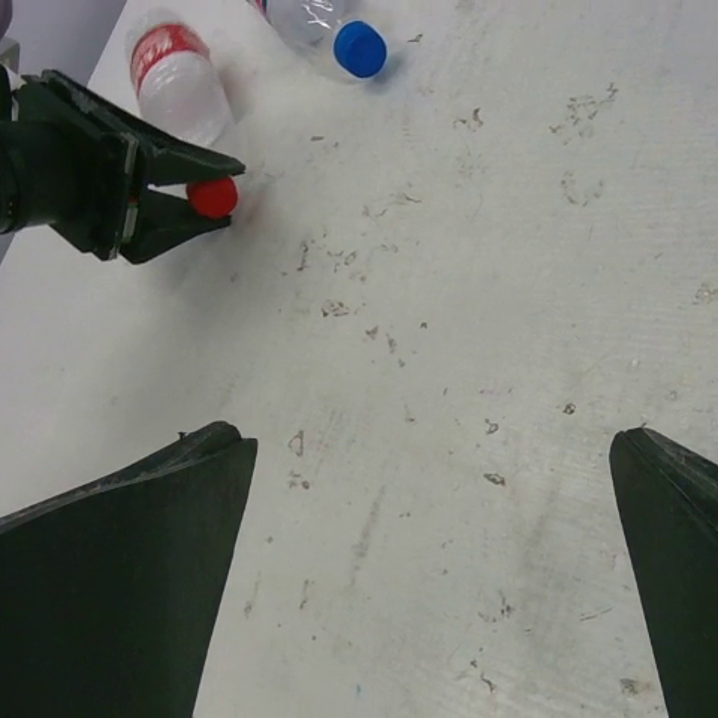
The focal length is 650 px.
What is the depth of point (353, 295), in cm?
37.2
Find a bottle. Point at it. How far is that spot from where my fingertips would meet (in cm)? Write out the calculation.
Where the fingertips would meet: at (429, 438), depth ≈ 14.9 cm
Bottle: at (180, 93), depth ≈ 47.3 cm
Forward = object depth - fingertip depth = 47.3 - 14.9 = 32.4 cm
Right of the fingertips ≈ -18.9 cm
Down from the fingertips ≈ -21.2 cm
Distance = sqrt(forward^2 + right^2 + down^2) = sqrt(32.4^2 + (-18.9)^2 + (-21.2)^2) = 43.1 cm
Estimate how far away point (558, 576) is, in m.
0.258
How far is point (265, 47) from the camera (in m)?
0.520
